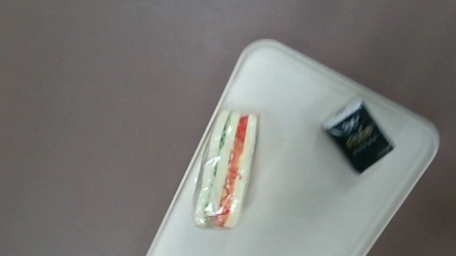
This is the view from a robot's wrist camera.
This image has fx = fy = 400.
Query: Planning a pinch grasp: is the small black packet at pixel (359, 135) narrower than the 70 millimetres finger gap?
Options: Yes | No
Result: Yes
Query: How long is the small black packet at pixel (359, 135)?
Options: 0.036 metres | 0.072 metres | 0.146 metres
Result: 0.072 metres
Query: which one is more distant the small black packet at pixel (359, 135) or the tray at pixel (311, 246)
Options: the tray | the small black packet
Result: the tray
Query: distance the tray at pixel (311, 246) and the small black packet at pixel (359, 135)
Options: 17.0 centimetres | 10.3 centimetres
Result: 17.0 centimetres
